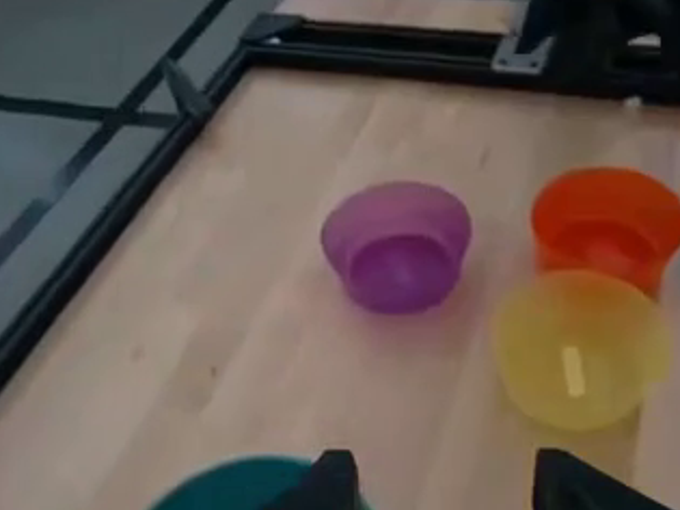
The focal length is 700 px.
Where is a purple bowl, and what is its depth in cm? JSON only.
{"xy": [396, 230], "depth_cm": 58.0}
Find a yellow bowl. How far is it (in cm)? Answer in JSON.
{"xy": [583, 349], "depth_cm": 50.9}
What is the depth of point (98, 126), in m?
2.100
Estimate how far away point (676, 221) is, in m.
0.550
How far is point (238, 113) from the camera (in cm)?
74.9
